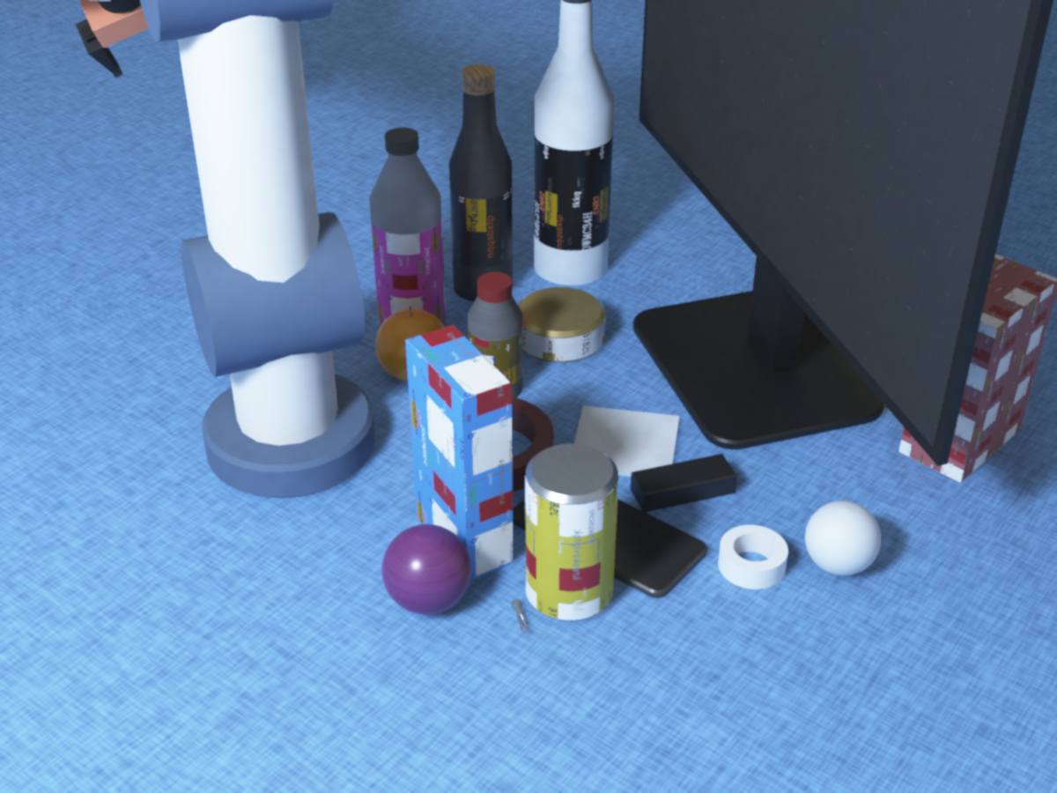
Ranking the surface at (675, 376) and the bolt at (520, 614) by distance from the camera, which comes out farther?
surface at (675, 376)
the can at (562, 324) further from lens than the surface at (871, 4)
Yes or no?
Yes.
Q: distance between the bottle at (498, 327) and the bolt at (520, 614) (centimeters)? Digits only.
28.1
